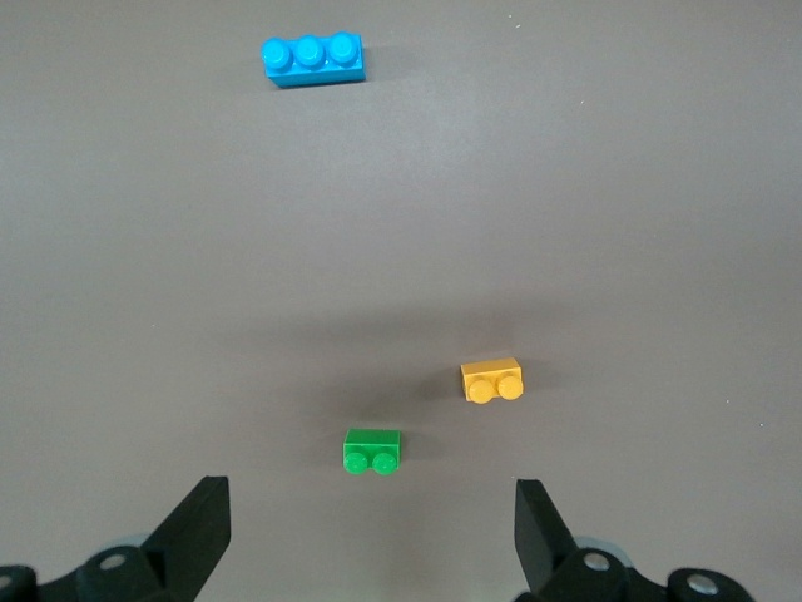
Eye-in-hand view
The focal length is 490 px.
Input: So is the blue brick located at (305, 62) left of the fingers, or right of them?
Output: Left
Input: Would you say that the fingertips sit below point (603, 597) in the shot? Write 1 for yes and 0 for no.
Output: 0
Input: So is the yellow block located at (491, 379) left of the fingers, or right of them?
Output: Right
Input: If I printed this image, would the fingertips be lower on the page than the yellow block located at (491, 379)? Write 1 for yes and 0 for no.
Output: 1
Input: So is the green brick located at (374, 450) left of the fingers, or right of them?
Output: Left
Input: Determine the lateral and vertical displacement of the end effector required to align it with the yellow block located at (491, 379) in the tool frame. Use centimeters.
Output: Right: 10.3 cm, down: 4.8 cm
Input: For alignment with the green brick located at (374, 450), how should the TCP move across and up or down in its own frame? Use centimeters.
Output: Left: 2.5 cm, down: 13.2 cm
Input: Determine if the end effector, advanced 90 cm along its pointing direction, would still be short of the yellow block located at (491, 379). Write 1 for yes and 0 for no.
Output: 0
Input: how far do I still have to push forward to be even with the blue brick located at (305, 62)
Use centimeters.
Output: Approximately 31.4 cm
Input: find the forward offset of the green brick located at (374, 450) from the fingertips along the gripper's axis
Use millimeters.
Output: Approximately 370 mm
